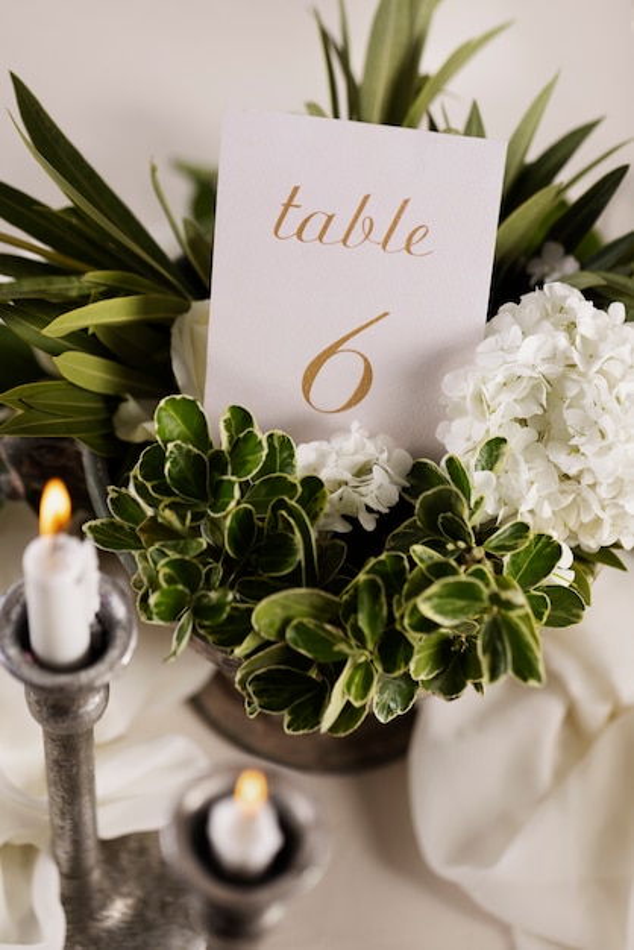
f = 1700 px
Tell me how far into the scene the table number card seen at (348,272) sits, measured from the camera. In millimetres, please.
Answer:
Approximately 735 millimeters.
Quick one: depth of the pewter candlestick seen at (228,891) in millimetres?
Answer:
Its depth is about 525 millimeters.
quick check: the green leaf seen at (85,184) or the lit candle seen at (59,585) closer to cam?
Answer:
Going with the lit candle.
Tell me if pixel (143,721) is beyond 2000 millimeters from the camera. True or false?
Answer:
false
